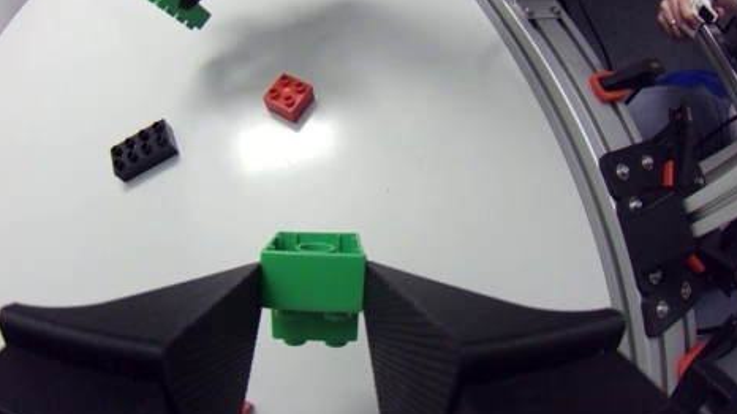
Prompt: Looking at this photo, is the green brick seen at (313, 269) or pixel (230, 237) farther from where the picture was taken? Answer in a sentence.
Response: When the green brick seen at (313, 269) and pixel (230, 237) are compared by camera distance, the farther is pixel (230, 237).

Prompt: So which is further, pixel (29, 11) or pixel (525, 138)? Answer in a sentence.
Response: Between pixel (29, 11) and pixel (525, 138), the more distant from the lens is pixel (29, 11).

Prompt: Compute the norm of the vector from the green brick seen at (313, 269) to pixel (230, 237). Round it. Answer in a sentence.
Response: The green brick seen at (313, 269) and pixel (230, 237) are 19 cm apart.

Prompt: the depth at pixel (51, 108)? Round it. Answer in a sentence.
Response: Along the camera's viewing axis, pixel (51, 108) is 30 cm out.

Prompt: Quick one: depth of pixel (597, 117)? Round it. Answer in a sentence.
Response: The camera is separated from pixel (597, 117) by 27 cm.

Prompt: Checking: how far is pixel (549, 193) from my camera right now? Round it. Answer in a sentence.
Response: Pixel (549, 193) sits 29 cm from the camera.

